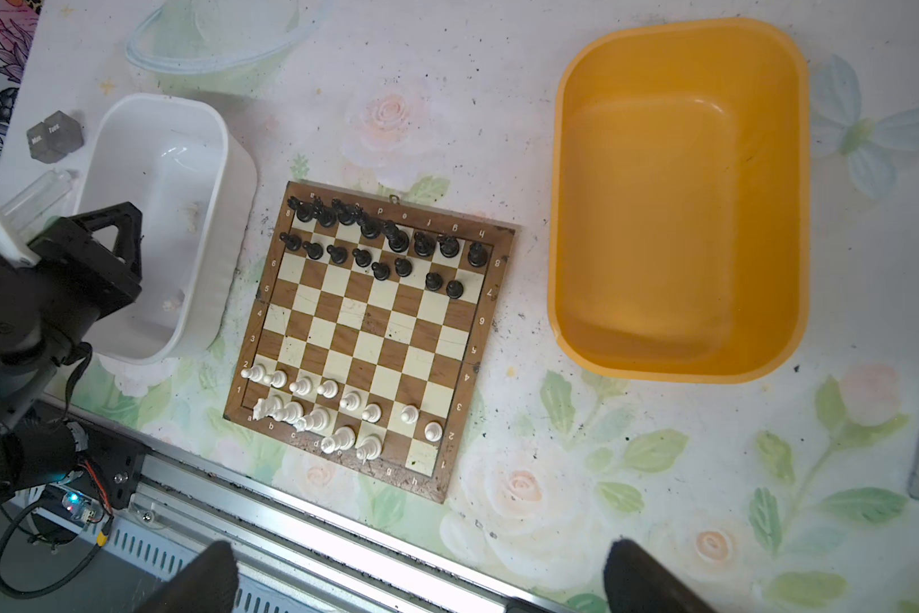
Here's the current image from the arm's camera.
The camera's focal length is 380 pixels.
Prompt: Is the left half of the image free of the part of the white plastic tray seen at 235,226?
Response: no

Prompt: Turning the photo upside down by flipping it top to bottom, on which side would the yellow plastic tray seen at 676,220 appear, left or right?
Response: right

